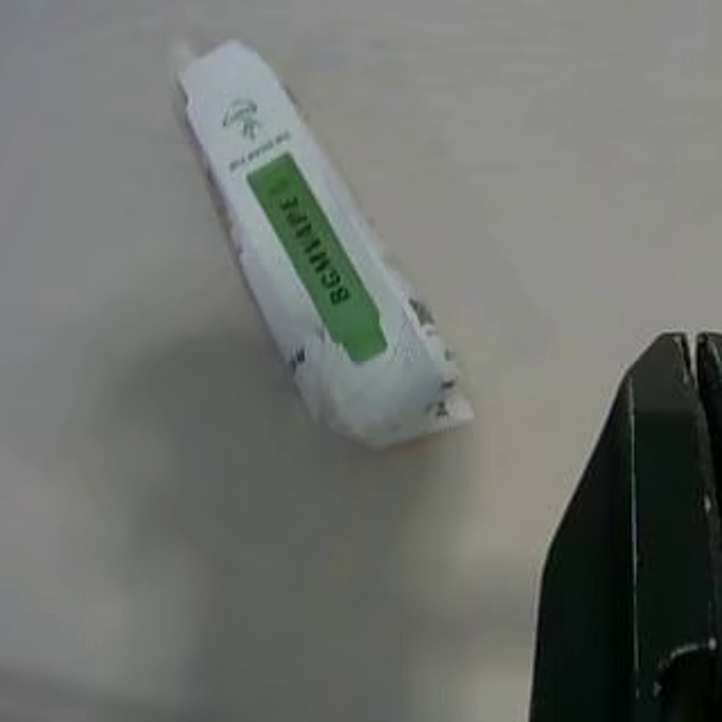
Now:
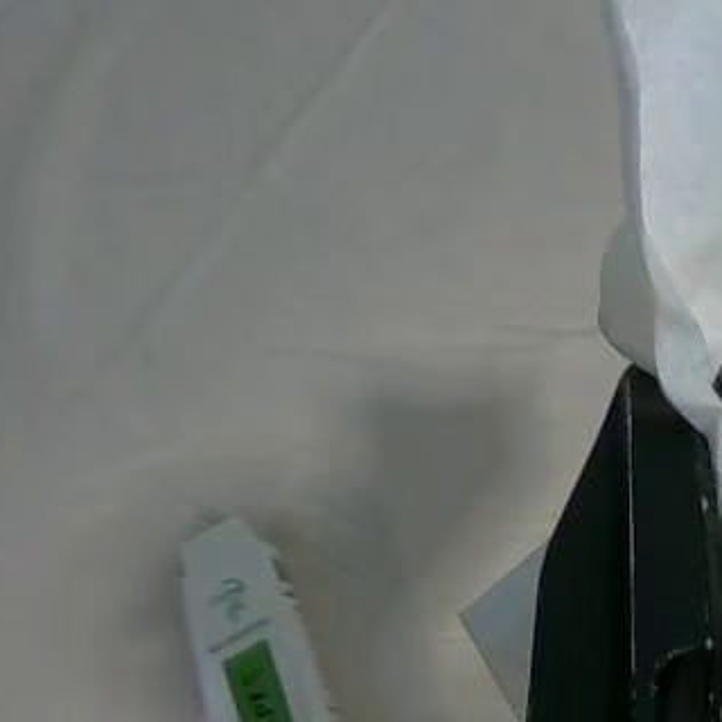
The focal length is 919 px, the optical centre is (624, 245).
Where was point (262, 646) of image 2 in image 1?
[286, 159]
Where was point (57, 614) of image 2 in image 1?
[52, 172]
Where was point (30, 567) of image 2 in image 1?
[12, 131]
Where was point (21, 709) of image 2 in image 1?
[33, 255]
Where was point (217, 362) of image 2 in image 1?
out of view
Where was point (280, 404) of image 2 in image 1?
out of view
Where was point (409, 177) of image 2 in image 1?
out of view
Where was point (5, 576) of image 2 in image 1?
out of view
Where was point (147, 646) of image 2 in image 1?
[157, 194]
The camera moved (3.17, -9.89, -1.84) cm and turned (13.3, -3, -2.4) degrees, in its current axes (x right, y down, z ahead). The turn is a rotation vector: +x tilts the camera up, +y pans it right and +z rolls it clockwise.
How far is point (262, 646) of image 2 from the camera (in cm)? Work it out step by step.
Match in image 1: (286, 159)
Lens distortion: small
Corrected for the turn = (286, 159) rotated by (-13.3, 3, 2.4) degrees = (338, 360)
Shift in y = 360 - 646 = -286 px
Pixels from centre = 360 - 245 = 115 px
Depth = (focal length * move down - pixels from centre * move ahead) / shift = (919 * (-9.89) - 115 * (-1.84)) / (-286) = (-9088.91 - (-211.6)) / (-286) = -8877.31 / (-286) = 31.0 cm
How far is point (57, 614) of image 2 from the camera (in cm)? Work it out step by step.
Match in image 1: (52, 172)
Lens distortion: small
Corrected for the turn = (52, 172) rotated by (-13.3, 3, 2.4) degrees = (113, 363)
Shift in y = 363 - 614 = -251 px
Pixels from centre = 363 - 245 = 118 px
Depth = (focal length * move down - pixels from centre * move ahead) / shift = (919 * (-9.89) - 118 * (-1.84)) / (-251) = (-9088.91 - (-217.12)) / (-251) = -8871.79 / (-251) = 35.3 cm
